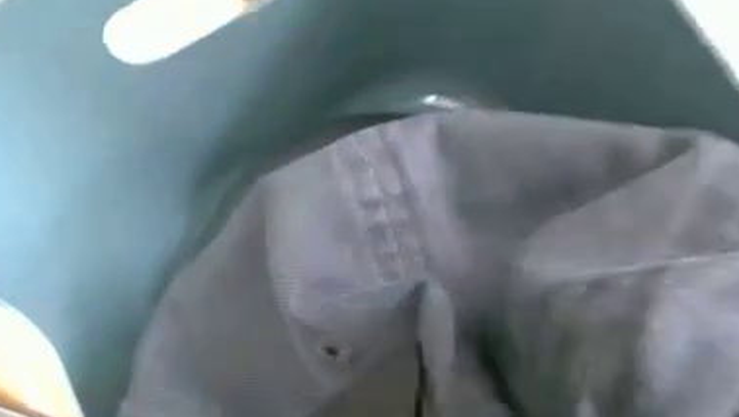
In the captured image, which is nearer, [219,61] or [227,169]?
[219,61]

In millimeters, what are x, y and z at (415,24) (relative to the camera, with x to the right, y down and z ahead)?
(17, -64, 229)

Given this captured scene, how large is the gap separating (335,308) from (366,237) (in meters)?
0.01

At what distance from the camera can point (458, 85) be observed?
0.25 metres

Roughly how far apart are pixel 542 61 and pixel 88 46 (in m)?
0.13

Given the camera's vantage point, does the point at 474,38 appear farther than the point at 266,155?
No

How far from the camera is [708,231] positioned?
0.09 m

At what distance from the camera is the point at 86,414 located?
0.619 feet

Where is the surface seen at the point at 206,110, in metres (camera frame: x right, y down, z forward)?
(-0.053, -0.032, 0.225)

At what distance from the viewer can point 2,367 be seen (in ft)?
0.88

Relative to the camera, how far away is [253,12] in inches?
7.86

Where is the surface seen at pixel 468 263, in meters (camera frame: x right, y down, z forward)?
(0.017, 0.009, 0.105)

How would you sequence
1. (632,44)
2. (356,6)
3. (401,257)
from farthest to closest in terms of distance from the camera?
(356,6) → (632,44) → (401,257)

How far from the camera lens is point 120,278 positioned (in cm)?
23.1

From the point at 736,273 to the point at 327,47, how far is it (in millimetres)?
177

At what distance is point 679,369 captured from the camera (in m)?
0.07

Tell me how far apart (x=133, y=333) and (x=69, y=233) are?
4.0cm

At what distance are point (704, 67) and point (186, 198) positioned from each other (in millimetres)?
185

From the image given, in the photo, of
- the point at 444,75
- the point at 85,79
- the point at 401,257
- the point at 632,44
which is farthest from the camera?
the point at 444,75

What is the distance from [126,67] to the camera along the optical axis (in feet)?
0.63

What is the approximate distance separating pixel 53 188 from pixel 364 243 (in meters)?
0.13

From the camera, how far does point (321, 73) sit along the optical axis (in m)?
0.24

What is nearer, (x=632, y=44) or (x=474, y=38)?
(x=632, y=44)
